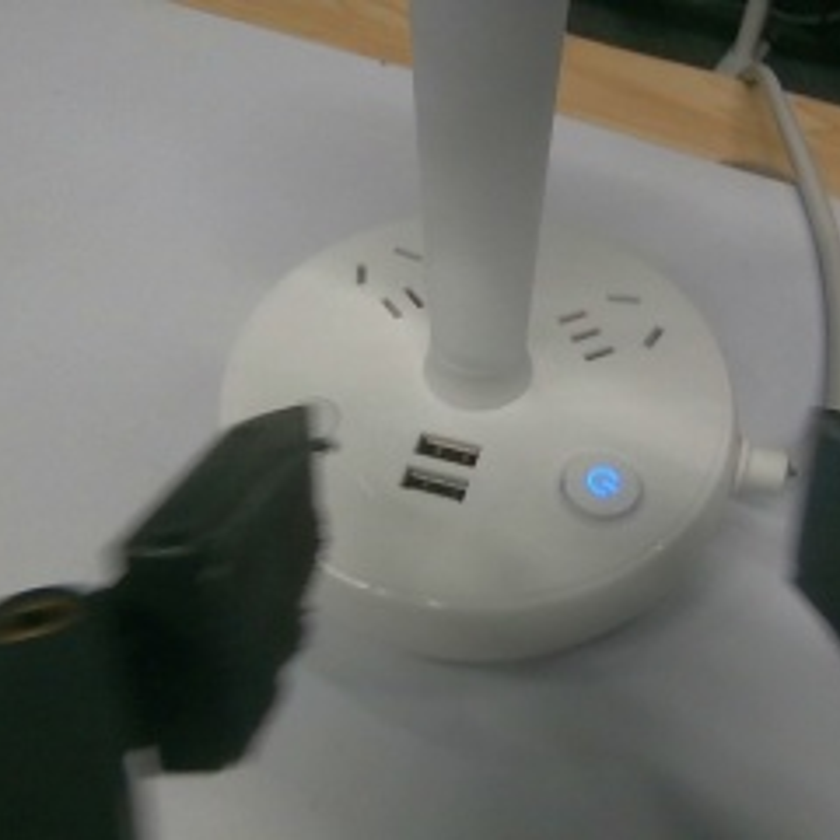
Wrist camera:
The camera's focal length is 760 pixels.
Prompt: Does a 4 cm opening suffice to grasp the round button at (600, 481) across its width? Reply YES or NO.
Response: YES

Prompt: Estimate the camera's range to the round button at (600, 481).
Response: 155 mm

